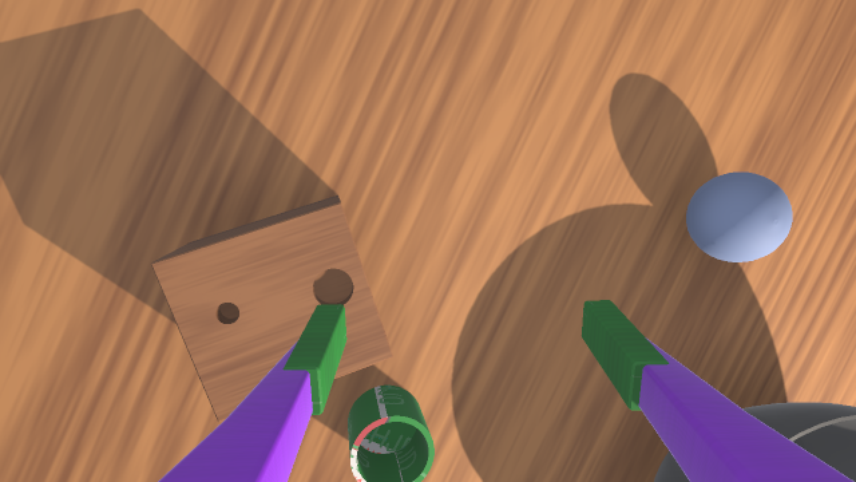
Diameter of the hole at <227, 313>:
0.3 inches
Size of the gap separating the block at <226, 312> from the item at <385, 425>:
1.2 inches
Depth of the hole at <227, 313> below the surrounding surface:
0.3 inches
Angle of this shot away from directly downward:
14°
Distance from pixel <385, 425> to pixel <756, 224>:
7.5 inches
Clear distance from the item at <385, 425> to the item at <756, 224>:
6.0 inches
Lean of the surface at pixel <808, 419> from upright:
8°
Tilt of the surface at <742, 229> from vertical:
53°
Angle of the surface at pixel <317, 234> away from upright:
90°
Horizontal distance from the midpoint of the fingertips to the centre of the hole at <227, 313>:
2.8 inches
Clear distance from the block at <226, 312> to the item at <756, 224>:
6.0 inches
